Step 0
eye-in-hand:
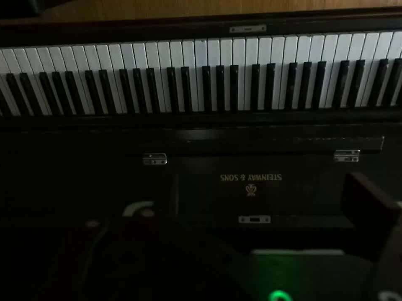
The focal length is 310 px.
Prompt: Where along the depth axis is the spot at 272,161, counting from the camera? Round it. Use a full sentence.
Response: Relative to the camera, the spot at 272,161 sits at a depth of 63 centimeters.

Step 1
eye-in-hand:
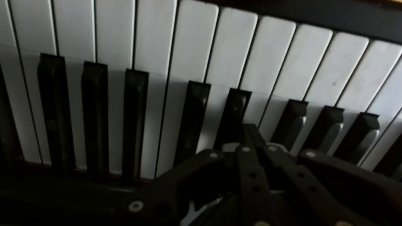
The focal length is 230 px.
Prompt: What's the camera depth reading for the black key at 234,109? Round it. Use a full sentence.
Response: Seen from the camera, the black key at 234,109 lies at a depth of 16 centimeters.

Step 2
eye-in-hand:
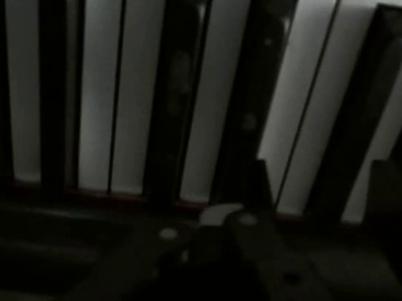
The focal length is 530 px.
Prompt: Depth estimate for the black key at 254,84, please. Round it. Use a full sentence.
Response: The distance between the lens and the black key at 254,84 is 18 centimeters.

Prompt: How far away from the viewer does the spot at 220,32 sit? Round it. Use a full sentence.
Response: The spot at 220,32 lies at roughly 18 centimeters from the camera.

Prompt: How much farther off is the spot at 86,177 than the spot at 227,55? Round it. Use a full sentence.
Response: The additional distance from the camera to the spot at 86,177, beyond the spot at 227,55, is 3 centimeters.

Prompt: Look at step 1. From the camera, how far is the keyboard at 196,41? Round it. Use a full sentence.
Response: In camera coordinates, the keyboard at 196,41 has a depth of 14 centimeters.

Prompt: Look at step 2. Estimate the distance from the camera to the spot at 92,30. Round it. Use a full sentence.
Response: Along the camera's viewing axis, the spot at 92,30 is 18 centimeters out.

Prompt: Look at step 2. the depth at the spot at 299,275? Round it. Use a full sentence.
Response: The camera sees the spot at 299,275 at a depth of 10 centimeters.

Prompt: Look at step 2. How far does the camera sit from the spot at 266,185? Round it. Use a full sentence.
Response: Measured from the camera, the spot at 266,185 is 15 centimeters away.

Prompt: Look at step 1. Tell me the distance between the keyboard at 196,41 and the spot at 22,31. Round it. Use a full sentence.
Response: The straight-line distance between the keyboard at 196,41 and the spot at 22,31 is 10 centimeters.

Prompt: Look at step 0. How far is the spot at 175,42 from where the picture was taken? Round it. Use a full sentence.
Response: Along the camera's viewing axis, the spot at 175,42 is 58 centimeters out.

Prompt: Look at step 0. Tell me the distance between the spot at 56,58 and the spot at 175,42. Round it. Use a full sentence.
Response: The Euclidean distance from the spot at 56,58 to the spot at 175,42 measures 24 centimeters.

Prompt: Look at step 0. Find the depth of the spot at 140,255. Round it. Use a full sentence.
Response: The spot at 140,255 is at a depth of 11 centimeters.

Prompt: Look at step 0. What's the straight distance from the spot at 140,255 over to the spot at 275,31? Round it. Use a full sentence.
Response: The segment joining the spot at 140,255 and the spot at 275,31 has a length of 55 centimeters.

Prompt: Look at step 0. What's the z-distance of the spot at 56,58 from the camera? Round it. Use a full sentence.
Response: The estimated depth of the spot at 56,58 from the camera is 61 centimeters.

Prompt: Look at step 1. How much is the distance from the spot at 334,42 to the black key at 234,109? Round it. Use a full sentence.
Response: The distance separating the spot at 334,42 and the black key at 234,109 is roughly 7 centimeters.

